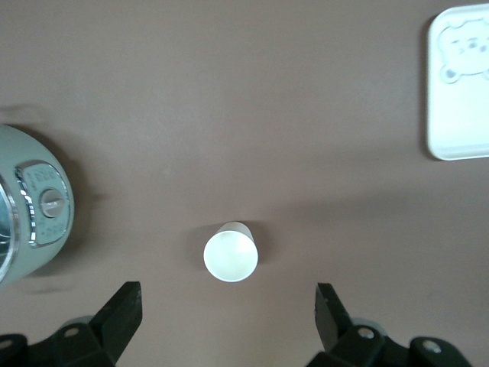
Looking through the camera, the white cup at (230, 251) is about 16.5 in away.
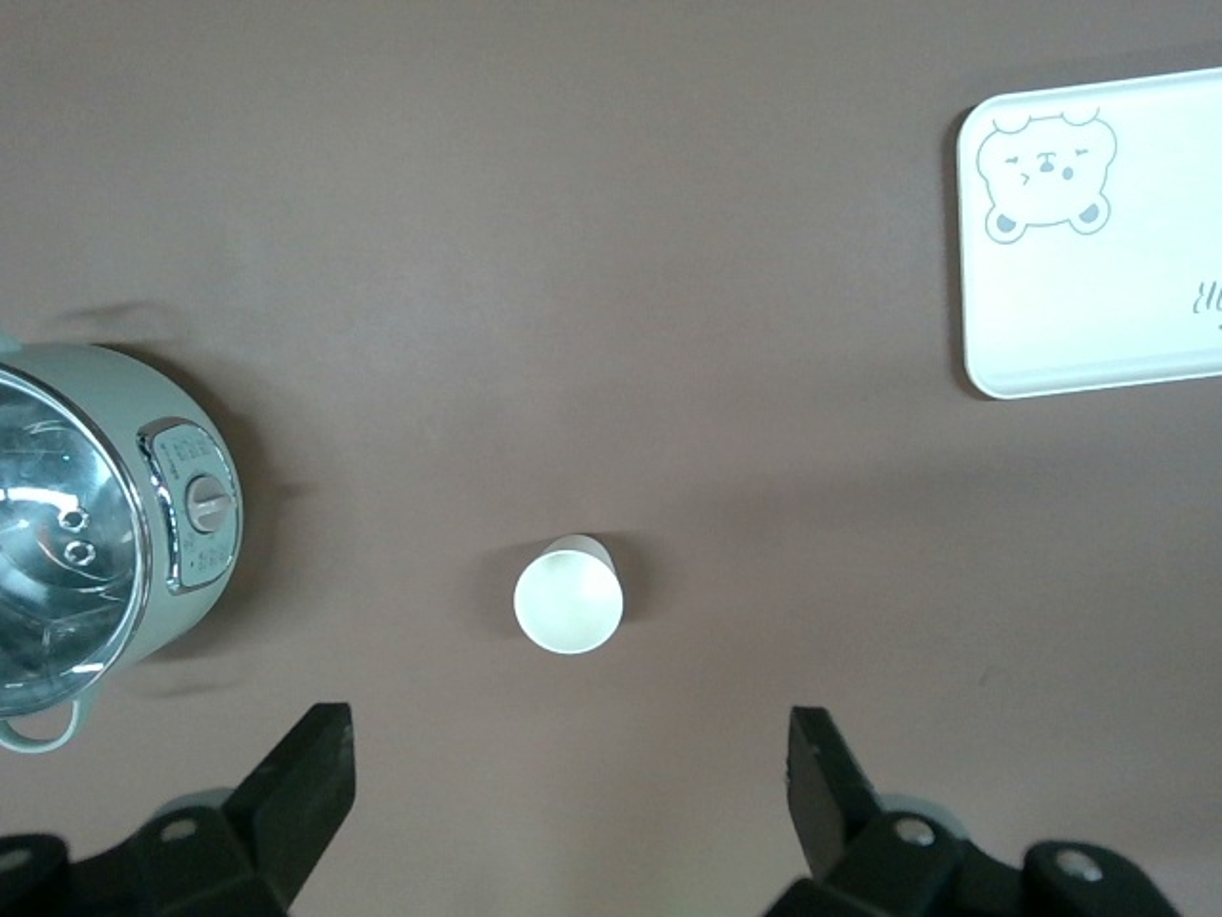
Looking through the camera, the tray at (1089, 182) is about 21.6 in away.
